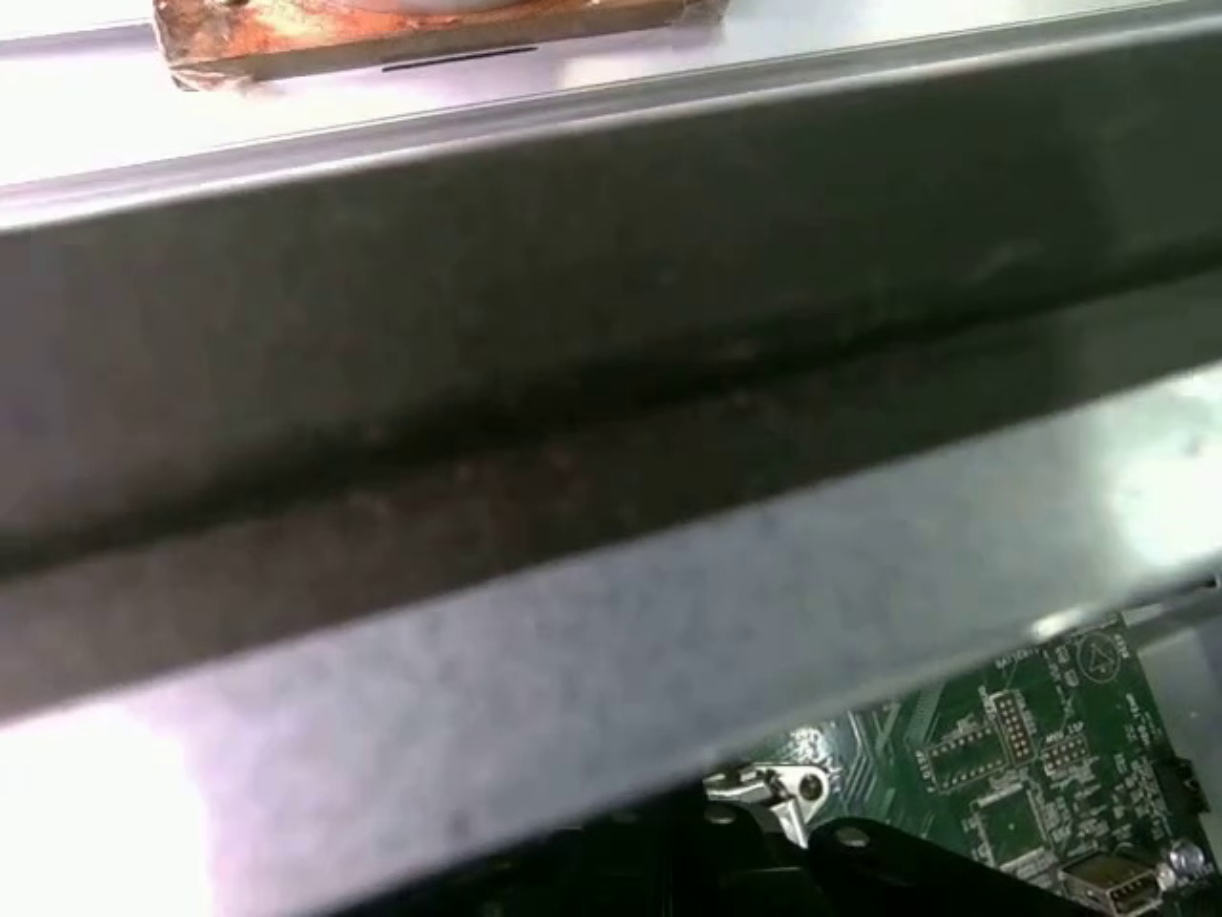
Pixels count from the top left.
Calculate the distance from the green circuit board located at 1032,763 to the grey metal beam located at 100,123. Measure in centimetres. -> about 28.0 cm
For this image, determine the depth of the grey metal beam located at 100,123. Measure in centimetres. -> about 18.9 cm
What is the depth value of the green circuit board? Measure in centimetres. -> about 18.1 cm
